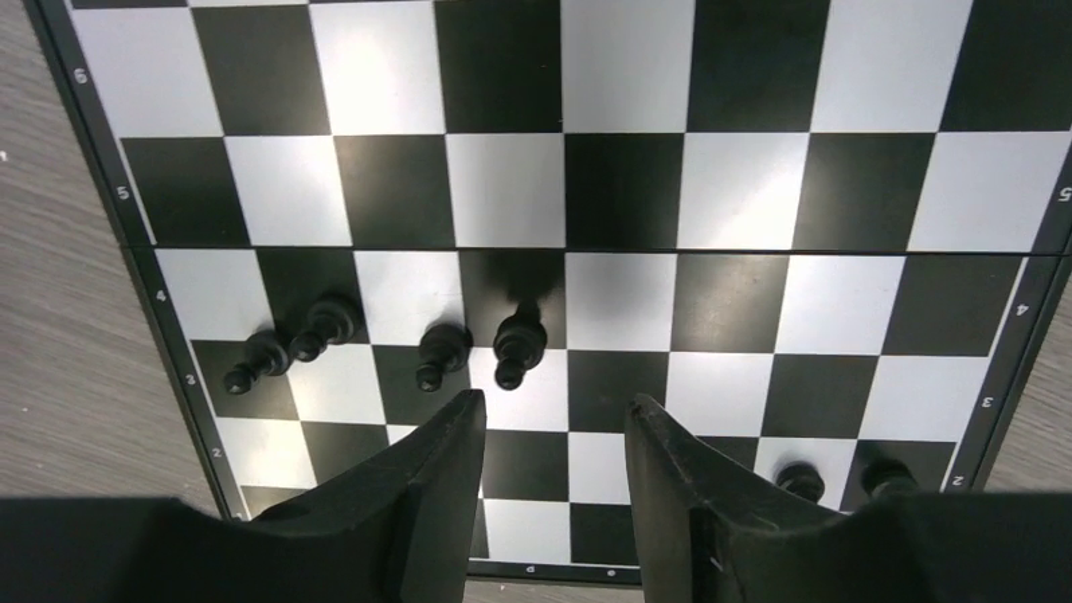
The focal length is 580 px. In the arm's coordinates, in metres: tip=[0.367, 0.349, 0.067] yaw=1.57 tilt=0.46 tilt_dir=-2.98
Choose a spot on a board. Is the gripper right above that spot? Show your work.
Board: pixel (625, 188)
Where the gripper would land: (560, 343)
Offset right in the image ≈ 0.018 m
Offset up in the image ≈ 0.048 m
Image right, in the arm's axes = (cos(yaw), sin(yaw)) = (cos(1.57), sin(1.57)) = (0.001, 1.000)
Image up, in the arm's axes = (-sin(yaw), cos(yaw)) = (-1.000, 0.001)
Move = offset right · image right + offset up · image up = 0.018 · (0.001, 1.000) + 0.048 · (-1.000, 0.001) = (-0.048, 0.018) m
Target = tip + move = (0.367, 0.349) + (-0.048, 0.018) = (0.319, 0.367) m
Distance to move = √((-0.048)² + 0.018²) = 0.051 m
Lined up (within 0.02 m)? 0.051 ≥ 0.02, so no
